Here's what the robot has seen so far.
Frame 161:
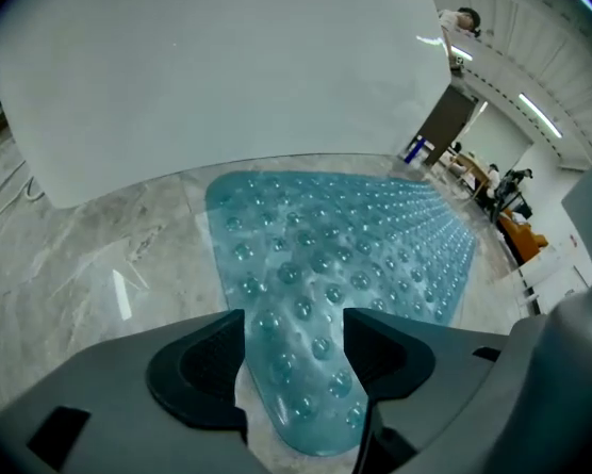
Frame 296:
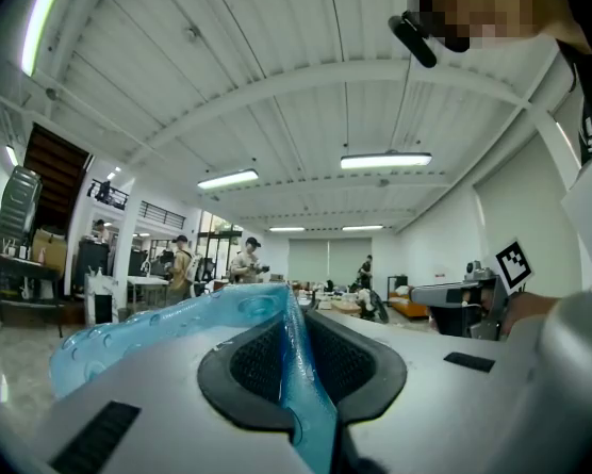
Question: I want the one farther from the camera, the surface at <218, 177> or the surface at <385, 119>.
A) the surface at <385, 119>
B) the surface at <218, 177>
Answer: B) the surface at <218, 177>

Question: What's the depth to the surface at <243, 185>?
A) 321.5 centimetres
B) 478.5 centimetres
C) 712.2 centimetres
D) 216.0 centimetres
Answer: A) 321.5 centimetres

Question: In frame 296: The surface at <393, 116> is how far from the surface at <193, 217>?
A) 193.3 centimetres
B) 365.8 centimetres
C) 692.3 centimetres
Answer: C) 692.3 centimetres

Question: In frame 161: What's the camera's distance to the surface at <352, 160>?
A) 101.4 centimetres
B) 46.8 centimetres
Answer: B) 46.8 centimetres

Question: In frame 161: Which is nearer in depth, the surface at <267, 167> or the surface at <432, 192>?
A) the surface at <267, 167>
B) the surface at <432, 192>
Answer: A) the surface at <267, 167>

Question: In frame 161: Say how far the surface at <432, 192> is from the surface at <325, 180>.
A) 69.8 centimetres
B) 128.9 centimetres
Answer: A) 69.8 centimetres

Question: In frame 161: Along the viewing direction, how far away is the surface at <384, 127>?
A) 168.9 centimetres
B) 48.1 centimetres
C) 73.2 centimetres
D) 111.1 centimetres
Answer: B) 48.1 centimetres

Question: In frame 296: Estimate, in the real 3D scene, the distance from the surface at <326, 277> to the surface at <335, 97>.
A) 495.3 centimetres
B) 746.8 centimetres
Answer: A) 495.3 centimetres

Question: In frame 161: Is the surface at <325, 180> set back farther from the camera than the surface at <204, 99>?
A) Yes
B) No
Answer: A) Yes

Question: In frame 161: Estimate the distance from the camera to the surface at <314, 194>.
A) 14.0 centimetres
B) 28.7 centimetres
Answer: B) 28.7 centimetres

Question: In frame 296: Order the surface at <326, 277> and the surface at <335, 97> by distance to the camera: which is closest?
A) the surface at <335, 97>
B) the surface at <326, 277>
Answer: A) the surface at <335, 97>

